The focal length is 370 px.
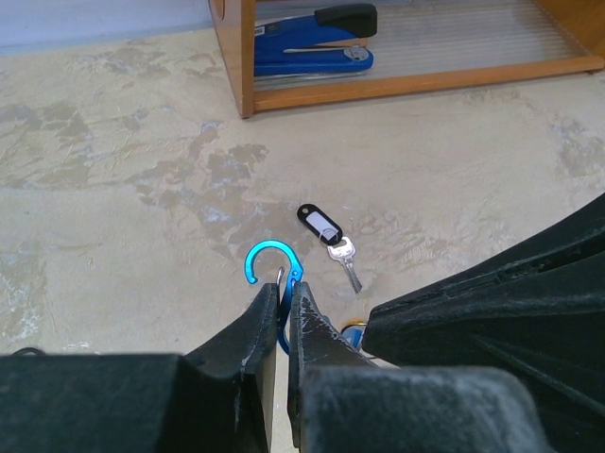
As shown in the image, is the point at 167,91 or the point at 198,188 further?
the point at 167,91

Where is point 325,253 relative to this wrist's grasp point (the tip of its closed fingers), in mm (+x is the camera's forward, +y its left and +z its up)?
(179, -24, 4)

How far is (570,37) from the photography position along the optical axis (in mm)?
509

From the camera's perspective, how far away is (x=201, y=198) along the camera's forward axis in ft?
1.089

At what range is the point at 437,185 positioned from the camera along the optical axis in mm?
378

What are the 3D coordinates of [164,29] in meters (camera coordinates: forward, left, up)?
(0.422, 0.166, 0.232)

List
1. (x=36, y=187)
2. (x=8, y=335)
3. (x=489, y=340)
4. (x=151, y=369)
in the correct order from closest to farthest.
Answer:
(x=151, y=369) < (x=489, y=340) < (x=8, y=335) < (x=36, y=187)

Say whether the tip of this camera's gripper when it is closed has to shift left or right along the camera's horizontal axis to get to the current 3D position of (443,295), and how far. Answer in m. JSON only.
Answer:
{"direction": "right", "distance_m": 0.049}

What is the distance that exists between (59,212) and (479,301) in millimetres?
331

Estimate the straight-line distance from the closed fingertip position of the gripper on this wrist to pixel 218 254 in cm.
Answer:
17.7

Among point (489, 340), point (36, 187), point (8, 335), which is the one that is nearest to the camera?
point (489, 340)

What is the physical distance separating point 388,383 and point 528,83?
556 millimetres

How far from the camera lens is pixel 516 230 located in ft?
1.208

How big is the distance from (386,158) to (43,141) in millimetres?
328

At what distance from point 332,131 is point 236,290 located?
194mm

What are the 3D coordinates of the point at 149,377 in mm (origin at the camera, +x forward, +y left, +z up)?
(31, 14, -13)

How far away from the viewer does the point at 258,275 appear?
0.310 meters

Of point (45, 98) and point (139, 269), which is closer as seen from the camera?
point (139, 269)

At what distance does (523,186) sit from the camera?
394mm

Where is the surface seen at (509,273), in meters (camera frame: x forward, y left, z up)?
(0.103, -0.057, -0.012)

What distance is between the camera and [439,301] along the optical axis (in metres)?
0.110

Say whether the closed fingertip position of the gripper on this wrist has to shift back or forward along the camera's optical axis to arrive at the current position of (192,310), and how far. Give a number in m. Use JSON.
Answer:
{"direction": "forward", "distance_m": 0.141}

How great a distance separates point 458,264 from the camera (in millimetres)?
342

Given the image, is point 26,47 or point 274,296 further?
point 26,47

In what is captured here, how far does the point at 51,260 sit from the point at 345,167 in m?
0.269

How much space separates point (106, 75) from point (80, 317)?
25.1 centimetres

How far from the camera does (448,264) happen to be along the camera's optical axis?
0.340m
